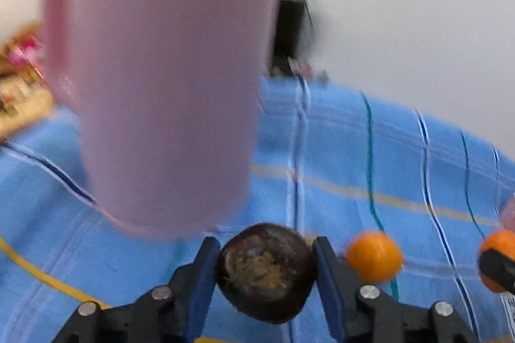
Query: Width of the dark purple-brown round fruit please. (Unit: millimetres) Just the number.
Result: 42
